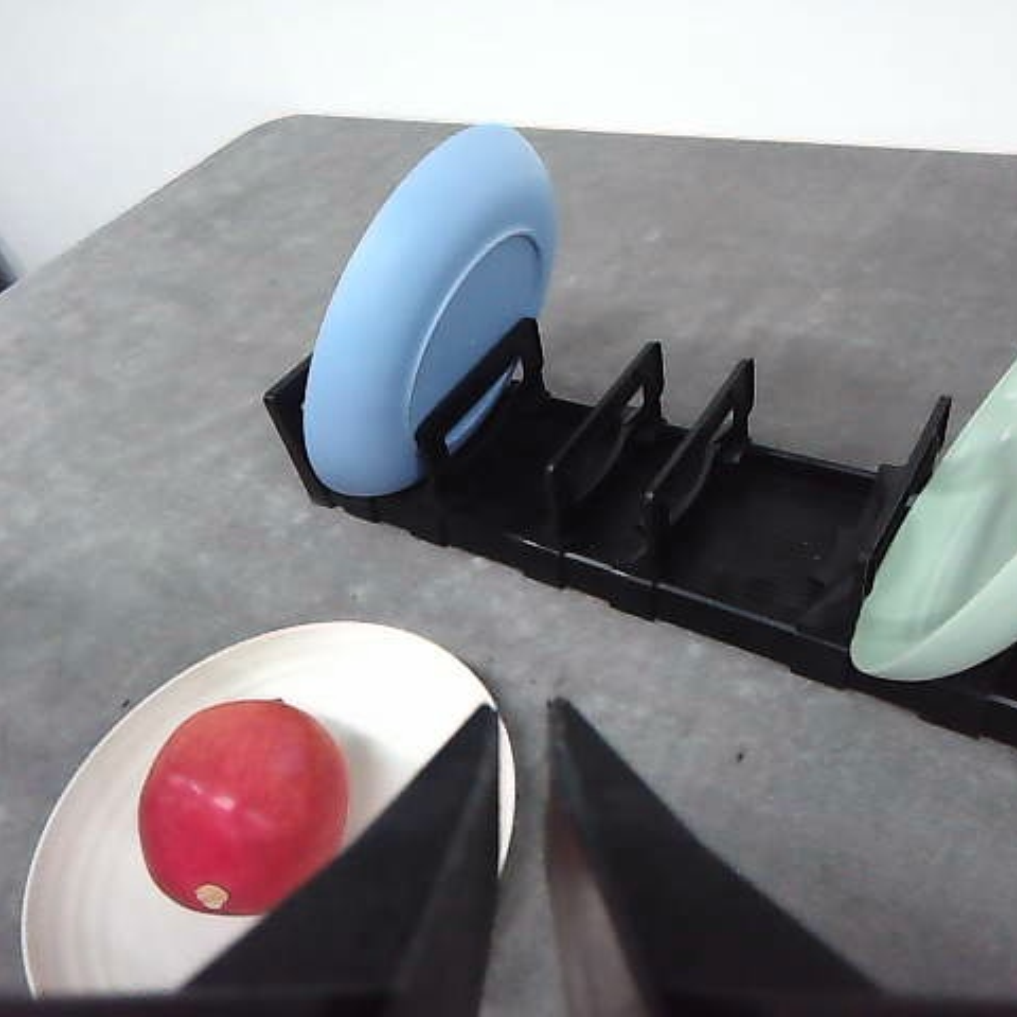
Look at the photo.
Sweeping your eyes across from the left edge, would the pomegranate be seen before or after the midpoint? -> before
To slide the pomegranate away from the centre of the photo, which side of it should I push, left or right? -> right
